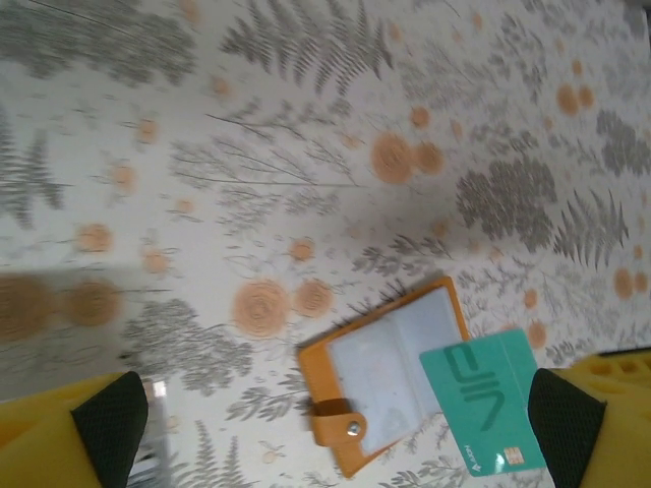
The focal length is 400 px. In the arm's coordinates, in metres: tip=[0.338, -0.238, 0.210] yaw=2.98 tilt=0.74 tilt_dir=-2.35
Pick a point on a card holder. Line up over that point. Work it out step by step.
Card holder: at (369, 388)
Where the gripper would land: (199, 331)
Error right in the picture ≈ 0.128 m
Error up in the picture ≈ -0.049 m
Picture right, in the arm's axes = (cos(yaw), sin(yaw)) = (cos(2.98), sin(2.98)) = (-0.987, 0.161)
Picture up, in the arm's axes = (-sin(yaw), cos(yaw)) = (-0.161, -0.987)
Move = error right · picture right + error up · picture up = 0.128 · (-0.987, 0.161) + (-0.049) · (-0.161, -0.987) = (-0.118, 0.069) m
New position = tip + move = (0.338, -0.238) + (-0.118, 0.069) = (0.220, -0.169) m
Length of the move = √((-0.118)² + 0.069²) = 0.137 m
Lined up to begin with (within 0.02 m)? 0.137 ≥ 0.02, so no
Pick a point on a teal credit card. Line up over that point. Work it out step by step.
Teal credit card: at (480, 378)
Where the gripper would land: (199, 331)
Error right in the picture ≈ 0.111 m
Error up in the picture ≈ -0.019 m
Picture right, in the arm's axes = (cos(yaw), sin(yaw)) = (cos(2.98), sin(2.98)) = (-0.987, 0.161)
Picture up, in the arm's axes = (-sin(yaw), cos(yaw)) = (-0.161, -0.987)
Move = error right · picture right + error up · picture up = 0.111 · (-0.987, 0.161) + (-0.019) · (-0.161, -0.987) = (-0.106, 0.037) m
New position = tip + move = (0.338, -0.238) + (-0.106, 0.037) = (0.232, -0.201) m
Length of the move = √((-0.106)² + 0.037²) = 0.112 m
Lined up to begin with (within 0.02 m)? 0.112 ≥ 0.02, so no
